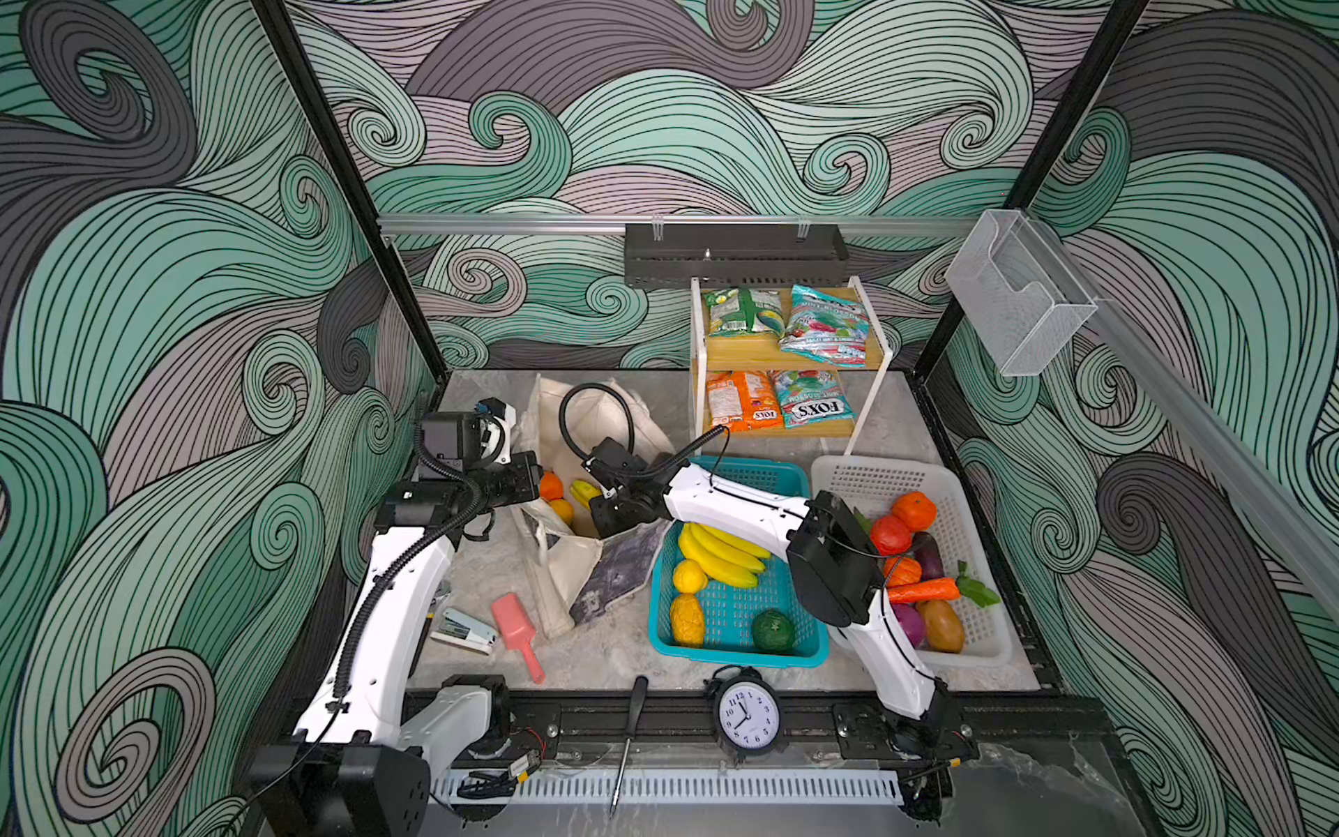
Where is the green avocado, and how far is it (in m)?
(773, 632), 0.791 m
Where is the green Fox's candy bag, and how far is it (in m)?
(805, 397), 0.933 m
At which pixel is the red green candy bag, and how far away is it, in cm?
(823, 328), 78.4 cm
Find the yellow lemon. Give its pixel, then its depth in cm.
(689, 577), 86.0 cm
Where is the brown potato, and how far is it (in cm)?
(944, 630), 79.7 cm
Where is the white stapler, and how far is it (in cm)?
(466, 633), 81.8 cm
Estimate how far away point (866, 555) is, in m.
0.568
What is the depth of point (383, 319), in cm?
103.6
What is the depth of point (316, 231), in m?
0.835
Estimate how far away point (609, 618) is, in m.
0.861
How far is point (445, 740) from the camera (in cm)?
53.8
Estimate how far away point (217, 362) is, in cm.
64.8
